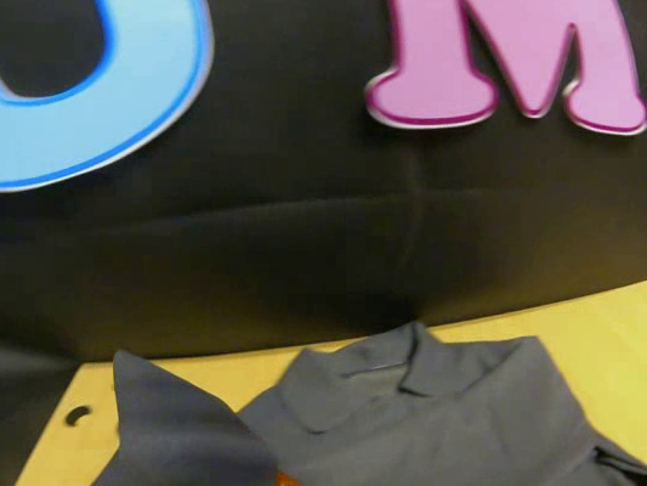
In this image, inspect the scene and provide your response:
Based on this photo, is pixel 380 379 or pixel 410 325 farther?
pixel 410 325

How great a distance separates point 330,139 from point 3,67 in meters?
0.278

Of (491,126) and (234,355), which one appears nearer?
(491,126)

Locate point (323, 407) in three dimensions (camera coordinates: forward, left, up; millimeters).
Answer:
(391, -7, -202)

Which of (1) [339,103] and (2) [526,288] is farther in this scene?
(2) [526,288]

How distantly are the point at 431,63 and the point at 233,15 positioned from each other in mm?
153

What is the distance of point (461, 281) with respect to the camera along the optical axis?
44.7cm

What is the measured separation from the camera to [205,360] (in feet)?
1.647

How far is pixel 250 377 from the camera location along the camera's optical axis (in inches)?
18.46

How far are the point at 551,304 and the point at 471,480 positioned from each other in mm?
369

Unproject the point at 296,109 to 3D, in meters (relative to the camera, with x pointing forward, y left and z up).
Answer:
(0.285, 0.016, 0.117)

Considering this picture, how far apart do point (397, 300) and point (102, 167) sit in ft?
1.159

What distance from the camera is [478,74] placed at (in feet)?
0.921

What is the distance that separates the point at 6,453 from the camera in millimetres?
411

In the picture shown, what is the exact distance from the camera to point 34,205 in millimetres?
281

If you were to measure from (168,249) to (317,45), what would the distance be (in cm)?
24.8

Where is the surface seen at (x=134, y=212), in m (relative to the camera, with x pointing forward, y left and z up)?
(0.312, 0.164, 0.035)

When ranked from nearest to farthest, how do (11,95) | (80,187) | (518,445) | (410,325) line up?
(11,95)
(80,187)
(518,445)
(410,325)

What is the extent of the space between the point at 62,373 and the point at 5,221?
13.67 inches

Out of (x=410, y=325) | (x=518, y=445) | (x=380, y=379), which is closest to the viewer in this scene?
(x=518, y=445)

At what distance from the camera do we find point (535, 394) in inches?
14.95

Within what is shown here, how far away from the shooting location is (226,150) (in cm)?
29.4

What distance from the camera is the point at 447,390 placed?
40.6cm
